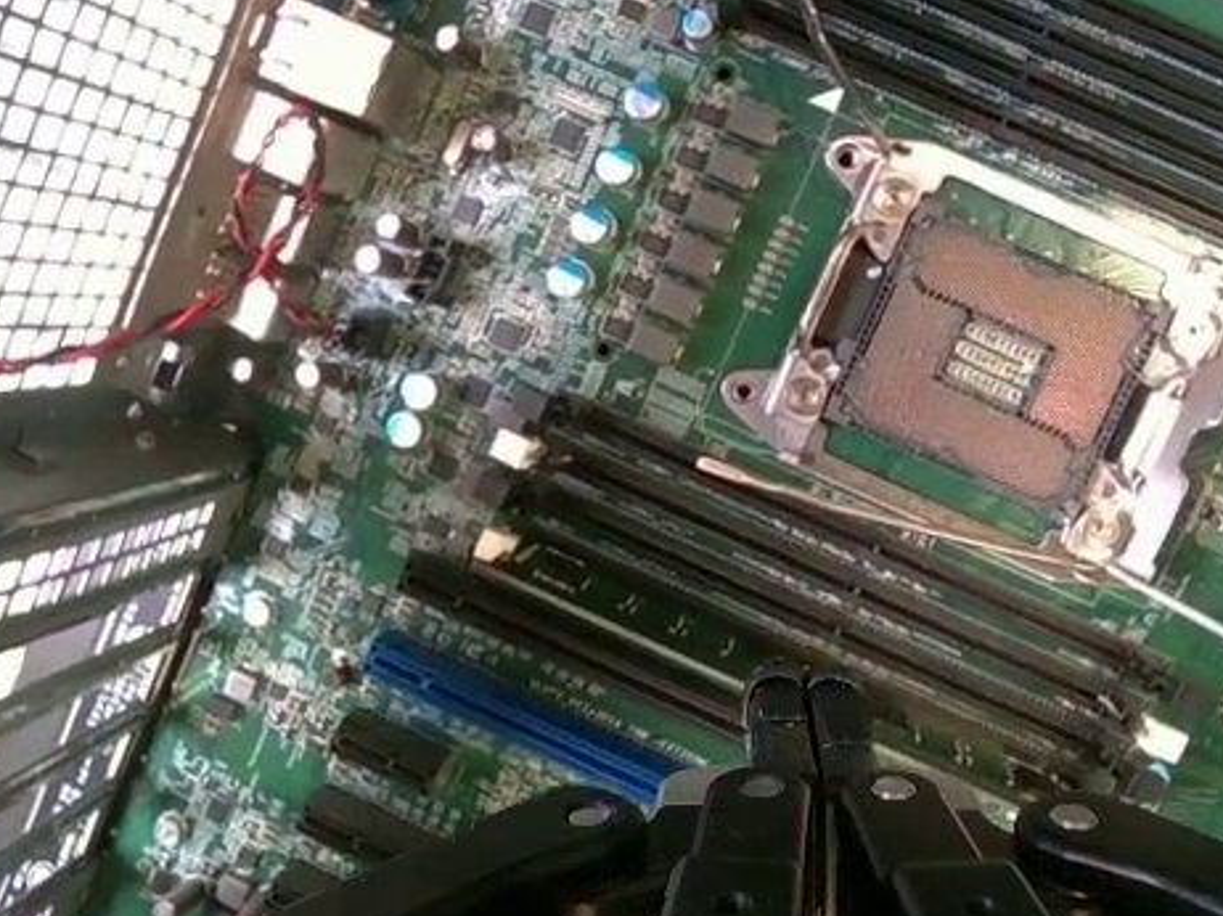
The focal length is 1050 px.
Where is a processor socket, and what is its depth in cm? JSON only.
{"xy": [996, 361], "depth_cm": 22.7}
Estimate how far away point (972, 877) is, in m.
0.087
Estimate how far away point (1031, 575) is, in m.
0.229
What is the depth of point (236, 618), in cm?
24.5
